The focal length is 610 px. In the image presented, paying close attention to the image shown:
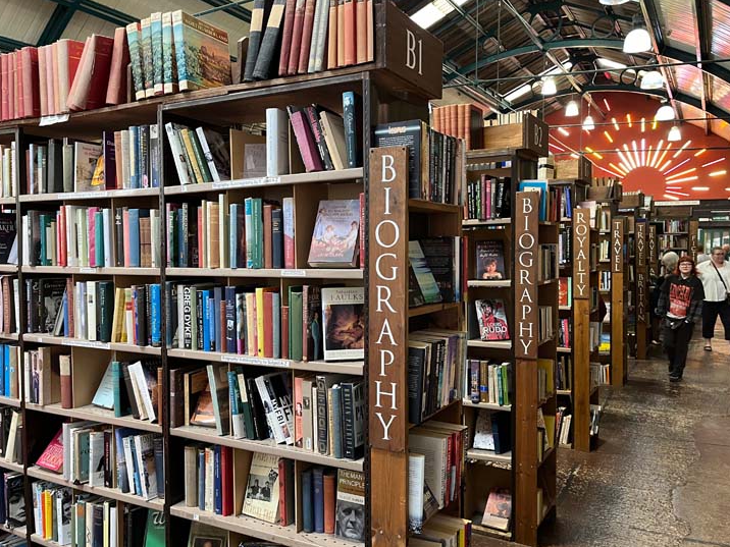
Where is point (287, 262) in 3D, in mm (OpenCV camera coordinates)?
(-314, -45, 2461)

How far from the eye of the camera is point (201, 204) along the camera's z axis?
276cm

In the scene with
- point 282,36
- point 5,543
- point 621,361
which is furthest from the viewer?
point 621,361

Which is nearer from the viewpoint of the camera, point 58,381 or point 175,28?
point 175,28

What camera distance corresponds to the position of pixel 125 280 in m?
3.03

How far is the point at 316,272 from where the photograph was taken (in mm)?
2310

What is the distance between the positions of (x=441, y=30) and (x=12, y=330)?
9724mm

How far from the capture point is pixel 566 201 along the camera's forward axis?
18.5 feet

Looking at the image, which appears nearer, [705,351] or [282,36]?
[282,36]

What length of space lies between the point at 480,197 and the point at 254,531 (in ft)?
7.75

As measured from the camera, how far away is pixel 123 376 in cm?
293

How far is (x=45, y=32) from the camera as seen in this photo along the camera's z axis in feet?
23.1

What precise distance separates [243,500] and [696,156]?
20.9 metres

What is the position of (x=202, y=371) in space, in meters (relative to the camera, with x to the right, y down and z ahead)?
(-0.74, 0.44, 2.79)

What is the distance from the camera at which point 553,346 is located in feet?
13.7

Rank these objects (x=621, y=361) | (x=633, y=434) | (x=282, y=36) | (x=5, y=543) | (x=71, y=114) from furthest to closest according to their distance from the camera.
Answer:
(x=621, y=361)
(x=633, y=434)
(x=5, y=543)
(x=71, y=114)
(x=282, y=36)

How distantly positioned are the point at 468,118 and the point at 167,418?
100 inches

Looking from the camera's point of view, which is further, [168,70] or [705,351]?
[705,351]

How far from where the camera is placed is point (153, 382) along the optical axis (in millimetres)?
2899

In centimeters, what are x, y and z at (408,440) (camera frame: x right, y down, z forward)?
(16, 63, 231)

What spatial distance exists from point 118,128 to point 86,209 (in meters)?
0.52

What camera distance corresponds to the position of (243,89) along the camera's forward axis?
2468 millimetres

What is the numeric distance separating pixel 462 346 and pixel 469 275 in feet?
4.97
